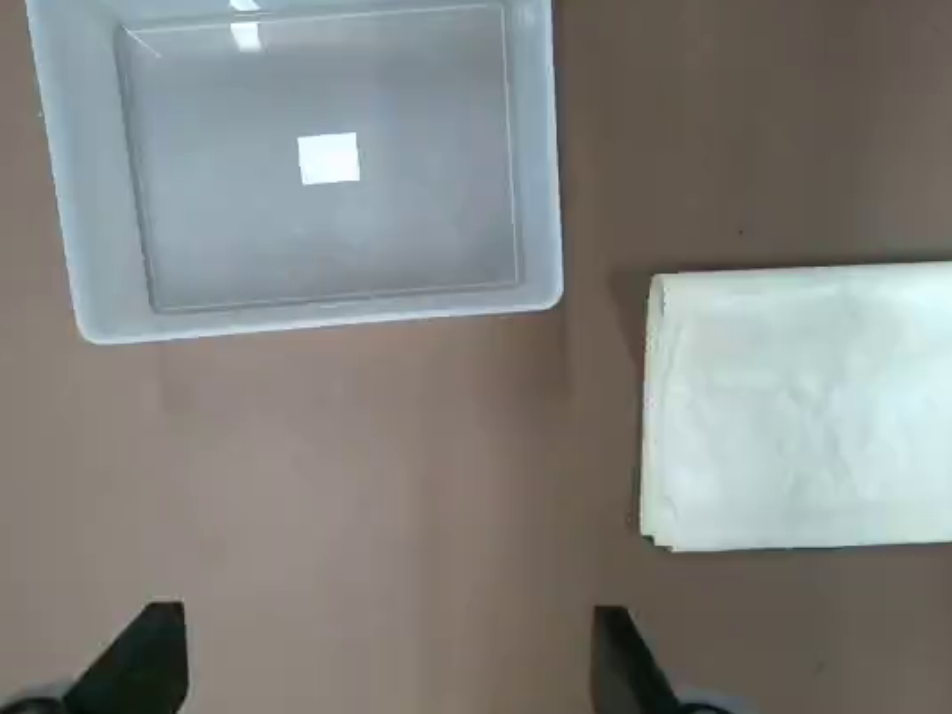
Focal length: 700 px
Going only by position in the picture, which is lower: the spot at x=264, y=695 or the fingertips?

The spot at x=264, y=695

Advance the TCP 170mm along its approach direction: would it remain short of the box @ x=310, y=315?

Yes

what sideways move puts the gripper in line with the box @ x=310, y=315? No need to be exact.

Left: 0.08m

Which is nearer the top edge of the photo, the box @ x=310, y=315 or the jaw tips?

The box @ x=310, y=315

